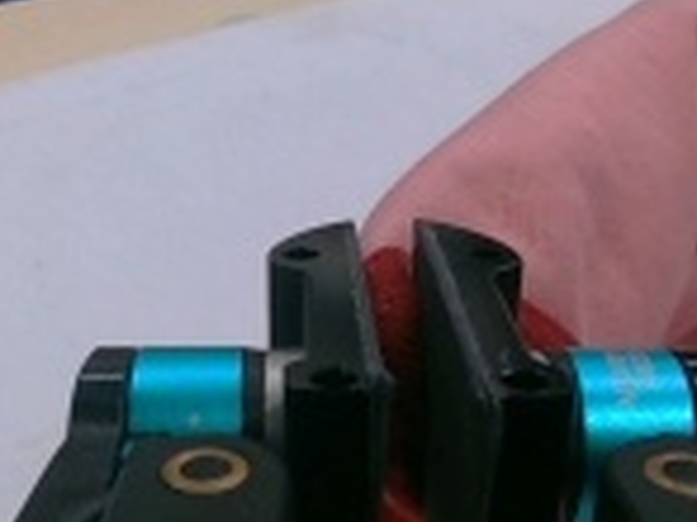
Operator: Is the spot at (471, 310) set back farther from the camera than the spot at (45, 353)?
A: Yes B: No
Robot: B
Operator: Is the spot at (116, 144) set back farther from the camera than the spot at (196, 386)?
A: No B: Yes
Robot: B
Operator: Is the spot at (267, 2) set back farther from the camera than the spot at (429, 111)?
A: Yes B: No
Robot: A
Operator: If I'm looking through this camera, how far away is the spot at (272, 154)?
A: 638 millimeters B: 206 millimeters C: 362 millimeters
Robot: C
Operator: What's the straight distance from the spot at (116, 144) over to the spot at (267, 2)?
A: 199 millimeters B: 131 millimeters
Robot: A
